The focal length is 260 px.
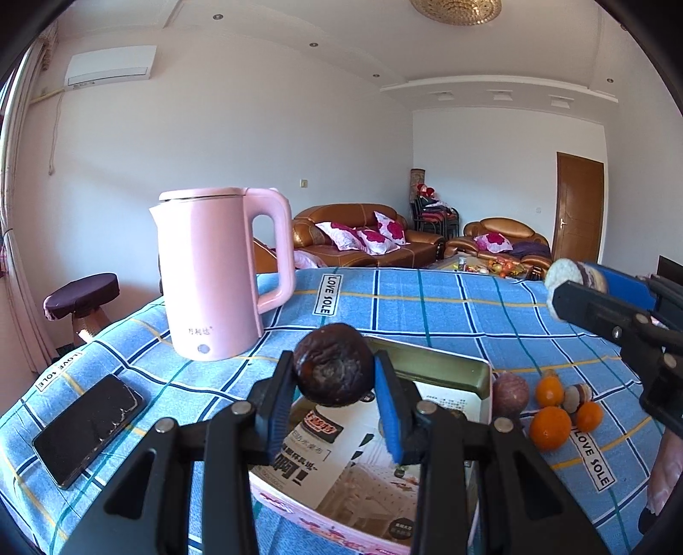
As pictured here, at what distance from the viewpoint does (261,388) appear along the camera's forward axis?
9.0cm

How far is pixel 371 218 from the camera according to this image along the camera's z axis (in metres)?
3.094

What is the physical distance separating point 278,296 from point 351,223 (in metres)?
2.613

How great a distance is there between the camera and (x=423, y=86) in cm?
283.1

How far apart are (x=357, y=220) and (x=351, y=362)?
9.714 ft

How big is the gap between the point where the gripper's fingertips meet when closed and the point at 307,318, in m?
0.271

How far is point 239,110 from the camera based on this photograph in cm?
189.8

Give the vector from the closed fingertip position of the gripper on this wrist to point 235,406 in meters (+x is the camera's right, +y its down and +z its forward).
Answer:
(-0.032, 0.003, -0.055)

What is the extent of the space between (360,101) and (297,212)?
78.02 inches

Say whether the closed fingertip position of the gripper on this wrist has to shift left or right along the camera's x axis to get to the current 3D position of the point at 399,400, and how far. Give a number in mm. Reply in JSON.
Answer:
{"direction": "right", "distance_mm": 22}

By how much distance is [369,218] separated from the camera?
3070 mm

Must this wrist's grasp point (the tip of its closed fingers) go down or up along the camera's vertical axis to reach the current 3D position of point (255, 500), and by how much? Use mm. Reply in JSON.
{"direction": "down", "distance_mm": 115}

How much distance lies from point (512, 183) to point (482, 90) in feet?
5.024

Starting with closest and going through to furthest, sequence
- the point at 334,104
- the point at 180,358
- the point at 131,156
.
the point at 180,358 < the point at 131,156 < the point at 334,104

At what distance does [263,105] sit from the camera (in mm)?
2049

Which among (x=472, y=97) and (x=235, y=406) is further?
(x=472, y=97)

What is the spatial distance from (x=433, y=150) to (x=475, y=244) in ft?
6.668

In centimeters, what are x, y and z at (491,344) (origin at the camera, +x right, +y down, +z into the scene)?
(22.6, 7.5, 32.3)

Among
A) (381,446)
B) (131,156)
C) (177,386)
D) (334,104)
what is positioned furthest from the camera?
(334,104)

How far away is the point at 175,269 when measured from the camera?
0.890 ft

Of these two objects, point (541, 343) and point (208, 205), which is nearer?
point (208, 205)

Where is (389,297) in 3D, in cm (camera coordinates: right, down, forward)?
(9.0, 0.9, 42.2)

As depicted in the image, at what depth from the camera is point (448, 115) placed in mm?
3451

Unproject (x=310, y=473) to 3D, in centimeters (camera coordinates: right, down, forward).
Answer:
(-1.8, 13.9, 16.5)

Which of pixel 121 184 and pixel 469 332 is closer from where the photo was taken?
pixel 469 332

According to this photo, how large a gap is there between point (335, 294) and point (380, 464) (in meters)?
0.292

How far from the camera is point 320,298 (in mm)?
428
